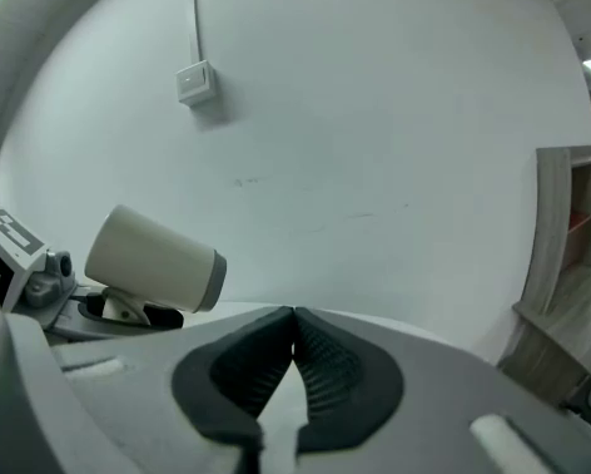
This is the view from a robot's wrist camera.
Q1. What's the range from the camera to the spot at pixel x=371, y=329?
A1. It's roughly 7.8 cm from the lens.

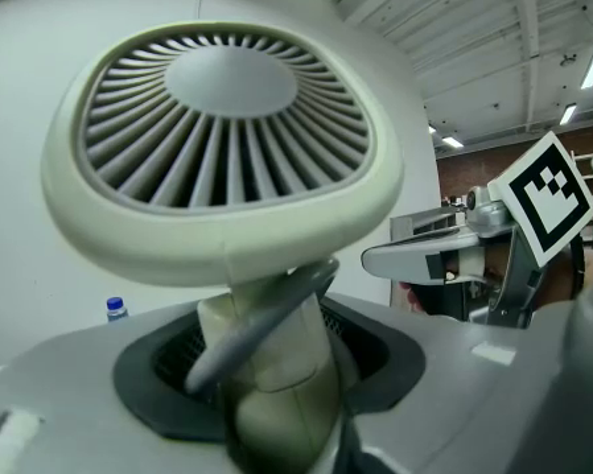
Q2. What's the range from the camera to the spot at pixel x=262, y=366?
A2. It's roughly 7.3 cm from the lens.

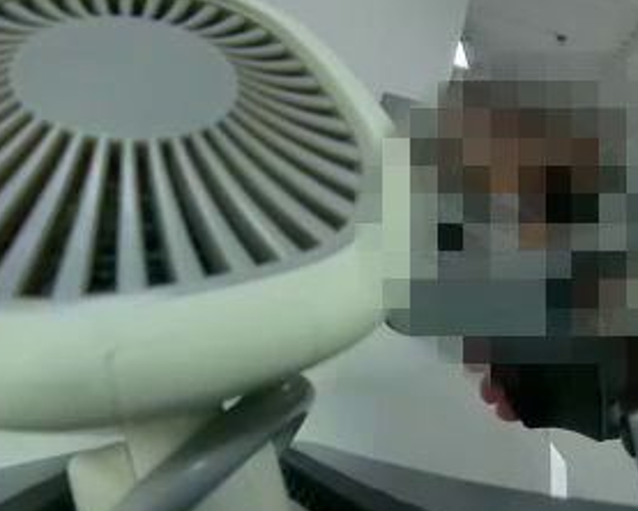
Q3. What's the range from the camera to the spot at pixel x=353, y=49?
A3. It's roughly 68.7 cm from the lens.

